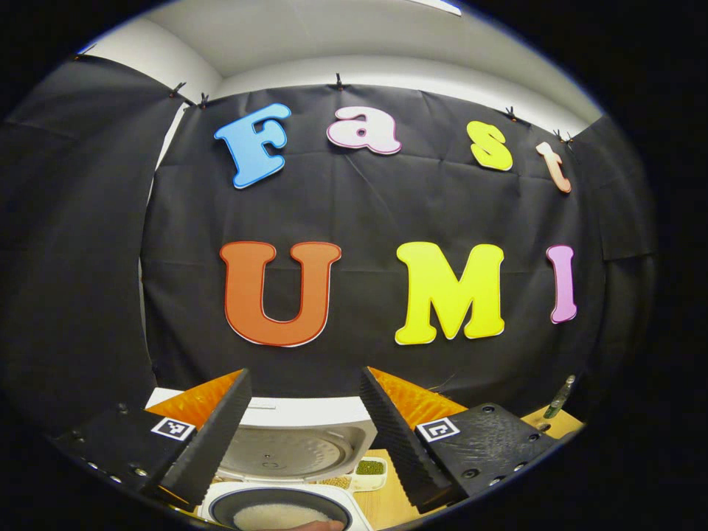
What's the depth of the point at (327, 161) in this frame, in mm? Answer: The depth is 618 millimeters.
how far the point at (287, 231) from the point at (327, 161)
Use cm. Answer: About 26.5 centimeters apart.
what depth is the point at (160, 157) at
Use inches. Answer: That's 20.2 inches.
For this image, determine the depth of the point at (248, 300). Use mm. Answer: Close to 550 millimeters.
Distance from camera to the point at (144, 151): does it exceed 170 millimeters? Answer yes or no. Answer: Yes
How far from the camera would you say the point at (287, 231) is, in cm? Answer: 58.9 centimeters, roughly.
